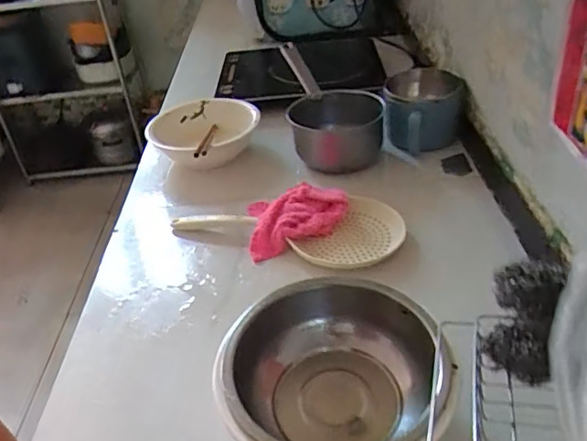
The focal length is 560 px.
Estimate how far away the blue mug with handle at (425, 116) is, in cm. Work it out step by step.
Edge pixels: (418, 67), (418, 154)
Real size ≈ 15.7 cm
Size in the image = 154 - 67 = 87 px
Distance = focal length · real size / size in the image = 560 · 15.7 / 87 = 101.1 cm
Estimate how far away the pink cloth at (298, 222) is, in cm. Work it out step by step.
Edge pixels: (249, 241), (348, 199)
Real size ≈ 15.9 cm
Size in the image = √((348 - 249)² + (241 - 199)²) = 108 px
Distance = focal length · real size / size in the image = 560 · 15.9 / 108 = 82.4 cm
